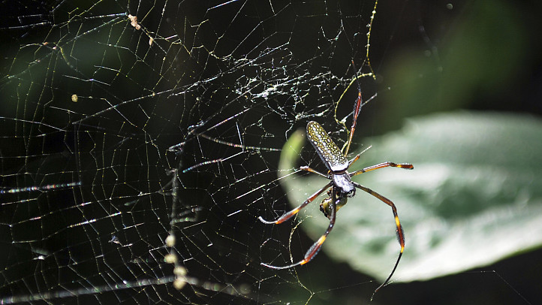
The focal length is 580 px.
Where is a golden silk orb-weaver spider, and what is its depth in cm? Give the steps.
Position in the image: (338, 186)
Edge pixels: (359, 87), (376, 290)
Size in the image = sqrt((376 - 359)^2 + (290 - 87)^2) = 204 px
Real size: about 9.0 cm
Depth = focal length * real size / size in the image = 580 * 9.0 / 204 = 25.6 cm
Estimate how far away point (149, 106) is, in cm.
28.0
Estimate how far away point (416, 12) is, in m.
0.333
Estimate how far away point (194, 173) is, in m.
0.281
